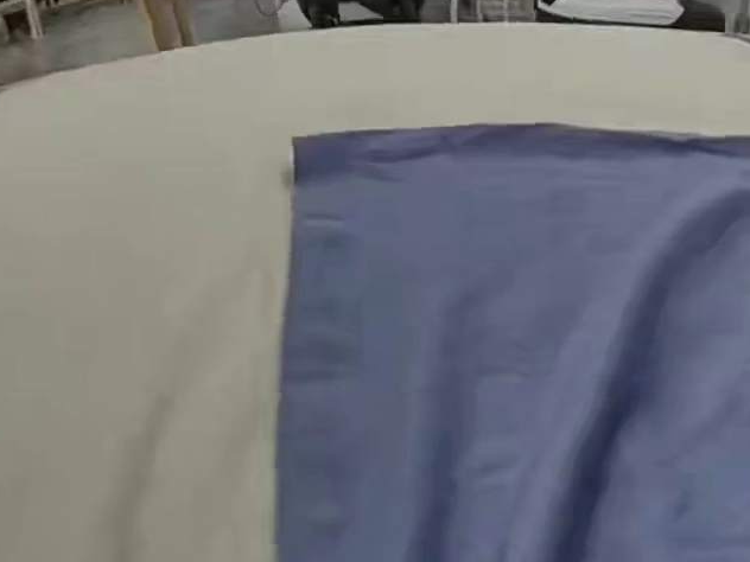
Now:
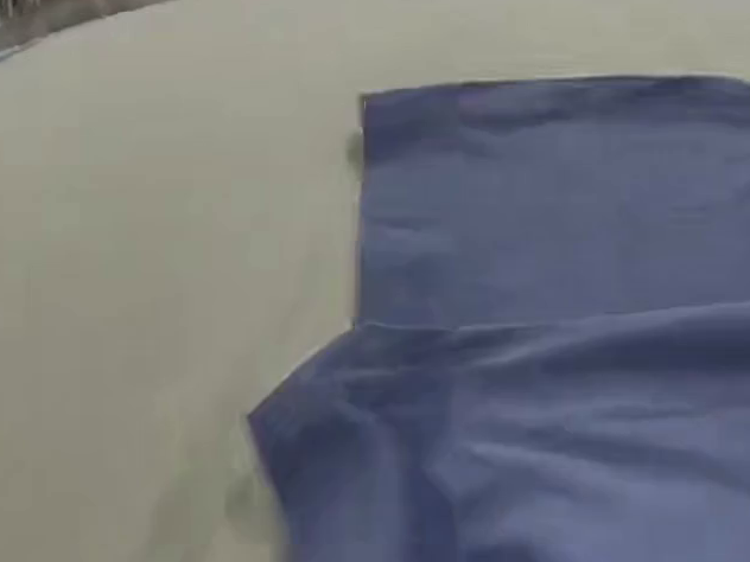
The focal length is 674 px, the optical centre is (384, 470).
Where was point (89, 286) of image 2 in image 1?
[93, 269]
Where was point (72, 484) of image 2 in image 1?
[96, 364]
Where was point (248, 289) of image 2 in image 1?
[201, 268]
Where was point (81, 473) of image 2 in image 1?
[101, 358]
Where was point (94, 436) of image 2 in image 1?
[108, 342]
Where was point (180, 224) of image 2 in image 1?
[154, 234]
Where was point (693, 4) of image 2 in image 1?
[546, 78]
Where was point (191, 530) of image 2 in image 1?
[170, 377]
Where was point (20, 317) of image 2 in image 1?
[44, 287]
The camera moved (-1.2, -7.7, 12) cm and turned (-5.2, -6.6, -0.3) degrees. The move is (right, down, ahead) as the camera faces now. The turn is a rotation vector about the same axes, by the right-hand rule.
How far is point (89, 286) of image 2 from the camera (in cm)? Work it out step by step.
Match in image 1: (93, 269)
Lens distortion: too large to triangulate
Estimated depth ~ 23.3 cm
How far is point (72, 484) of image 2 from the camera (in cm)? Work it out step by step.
Match in image 1: (96, 364)
Lens distortion: too large to triangulate
Estimated depth ~ 16.6 cm
